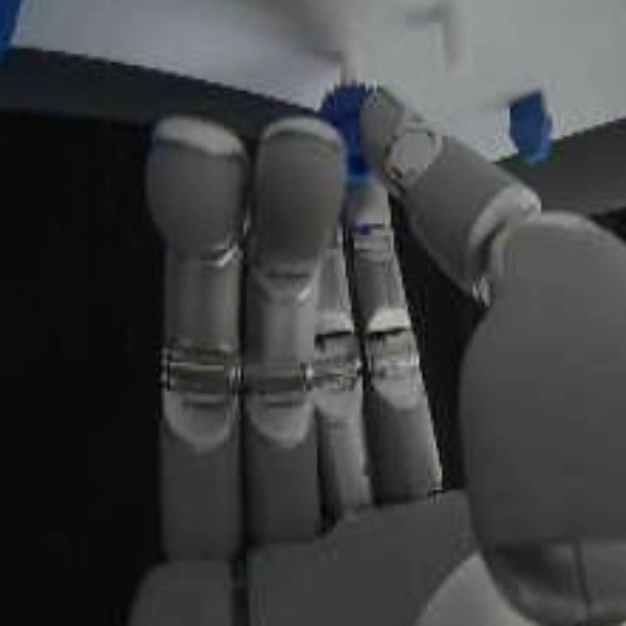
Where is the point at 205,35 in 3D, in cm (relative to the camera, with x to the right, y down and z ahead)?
(-3.8, -6.7, 11.0)

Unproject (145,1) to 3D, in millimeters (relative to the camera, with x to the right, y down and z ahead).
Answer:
(-51, -66, 92)

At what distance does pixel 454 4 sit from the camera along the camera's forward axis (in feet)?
0.310

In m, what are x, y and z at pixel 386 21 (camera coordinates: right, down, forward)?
(0.019, -0.073, 0.105)

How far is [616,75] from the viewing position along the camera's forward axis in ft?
0.384

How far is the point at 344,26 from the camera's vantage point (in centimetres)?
10.8

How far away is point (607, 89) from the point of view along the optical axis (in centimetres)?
12.9

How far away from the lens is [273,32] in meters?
0.111

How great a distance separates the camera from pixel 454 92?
5.78 inches

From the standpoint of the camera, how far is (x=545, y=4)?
0.087 metres

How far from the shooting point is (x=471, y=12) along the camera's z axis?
97 mm

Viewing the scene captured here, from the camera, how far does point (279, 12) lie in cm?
10.2
